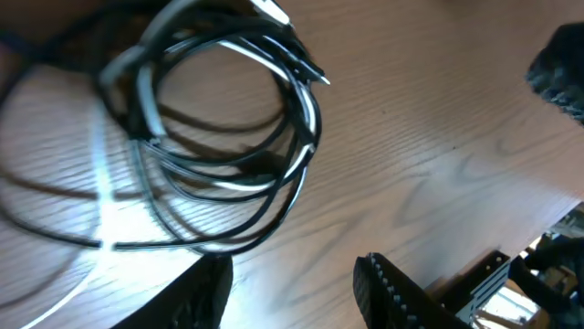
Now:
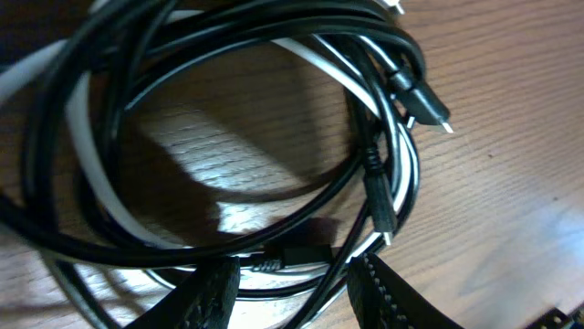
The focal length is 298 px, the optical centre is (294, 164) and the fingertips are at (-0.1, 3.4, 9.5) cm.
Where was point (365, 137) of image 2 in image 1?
[285, 94]
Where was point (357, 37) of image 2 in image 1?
[262, 36]
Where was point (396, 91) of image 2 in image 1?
[294, 65]
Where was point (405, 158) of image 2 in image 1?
[308, 101]
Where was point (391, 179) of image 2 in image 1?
[304, 114]
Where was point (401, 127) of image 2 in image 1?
[301, 84]
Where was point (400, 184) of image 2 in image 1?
[309, 116]
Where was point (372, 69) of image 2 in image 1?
[278, 54]
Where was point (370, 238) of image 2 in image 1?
[302, 152]
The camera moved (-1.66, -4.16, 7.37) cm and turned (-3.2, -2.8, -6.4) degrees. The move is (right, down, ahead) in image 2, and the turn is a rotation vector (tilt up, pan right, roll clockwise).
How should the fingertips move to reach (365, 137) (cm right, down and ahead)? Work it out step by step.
In image 1: (285, 94)
Lens distortion: small
Corrected for the turn = (285, 94) rotated by (3.2, 2.8, 6.4) degrees = (308, 76)
Disparity in y = 76 − 137 = -61 px
Pixels from centre = 76 − 164 = -88 px
Depth = (focal length × move down − pixels from centre × move ahead) ÷ disparity = (298 × (-4.16) − (-88) × 7.37) ÷ (-61) = (-1239.68 − (-648.56)) ÷ (-61) = -591.12 ÷ (-61) = 9.7 cm
Right of the camera = (x − centre x) × depth ÷ focal length = (365 − 294) × 9.7 ÷ 298 = 2.3 cm
Down from the camera = (y − centre y) × depth ÷ focal length = (137 − 164) × 9.7 ÷ 298 = -0.9 cm
From the fingertips = (right, down, depth) − fingertips = (2.3, -0.9, 9.7) − (-0.1, 3.4, 9.5) = (2.4, -4.3, 0.2) cm
Would closing now pinch that exact spot? no
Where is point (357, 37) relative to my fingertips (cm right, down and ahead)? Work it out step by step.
In image 1: (262, 36)
Lens distortion: small
Corrected for the turn = (262, 36) rotated by (3.2, 2.8, 6.4) degrees = (292, 14)
Disparity in x = 292 − 357 = -65 px
Pixels from centre = 292 − 294 = -2 px
Depth = (focal length × move right − pixels from centre × move ahead) ÷ disparity = (298 × (-1.66) − (-2) × 7.37) ÷ (-65) = (-494.68 − (-14.74)) ÷ (-65) = -479.94 ÷ (-65) = 7.4 cm
Right of the camera = (x − centre x) × depth ÷ focal length = (357 − 294) × 7.4 ÷ 298 = 1.6 cm
Down from the camera = (y − centre y) × depth ÷ focal length = (37 − 164) × 7.4 ÷ 298 = -3.2 cm
From the fingertips = (right, down, depth) − fingertips = (1.6, -3.2, 7.4) − (-0.1, 3.4, 9.5) = (1.7, -6.6, -2.1) cm
Would closing now pinch that exact spot? no
